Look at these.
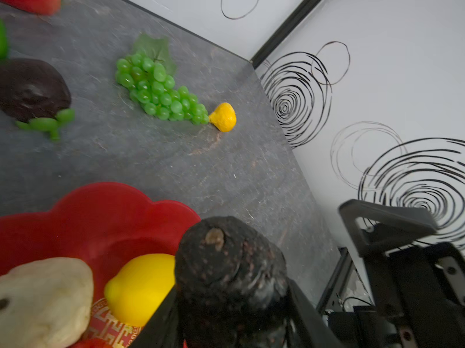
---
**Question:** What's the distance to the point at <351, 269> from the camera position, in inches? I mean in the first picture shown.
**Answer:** 24.2

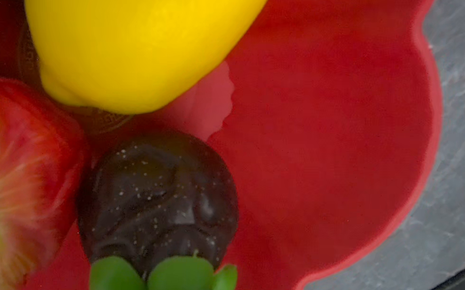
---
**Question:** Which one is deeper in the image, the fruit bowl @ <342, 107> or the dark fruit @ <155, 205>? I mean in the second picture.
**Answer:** fruit bowl

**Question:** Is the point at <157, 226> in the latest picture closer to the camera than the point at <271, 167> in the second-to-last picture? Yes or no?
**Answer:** yes

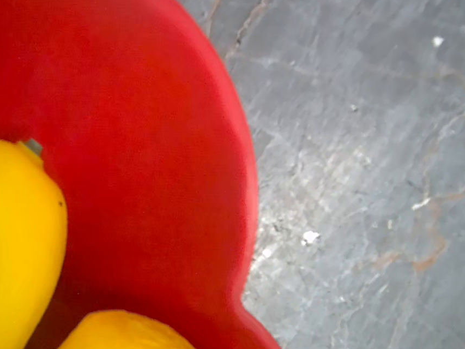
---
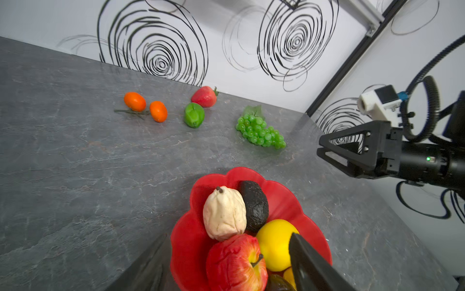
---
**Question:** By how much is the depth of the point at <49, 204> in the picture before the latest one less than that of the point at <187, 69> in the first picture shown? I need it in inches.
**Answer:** 14.8

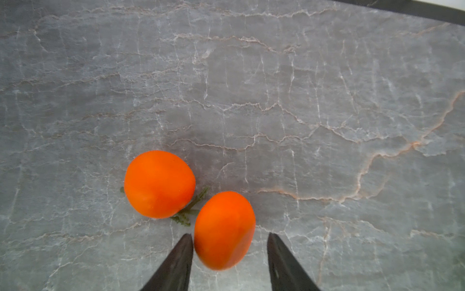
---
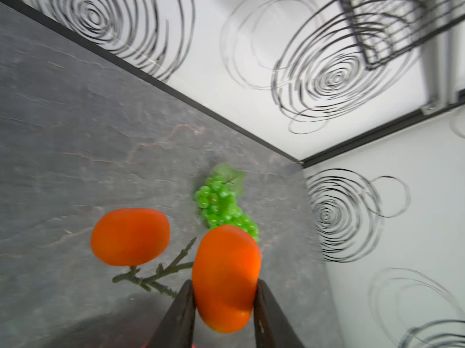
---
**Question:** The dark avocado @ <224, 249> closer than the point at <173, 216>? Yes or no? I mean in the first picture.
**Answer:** yes

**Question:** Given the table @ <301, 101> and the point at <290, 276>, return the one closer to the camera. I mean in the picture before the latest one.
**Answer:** point at <290, 276>

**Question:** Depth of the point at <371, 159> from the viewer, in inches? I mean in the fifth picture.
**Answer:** 5.3

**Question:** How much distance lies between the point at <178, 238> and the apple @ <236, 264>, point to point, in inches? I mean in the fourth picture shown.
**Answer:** 2.9

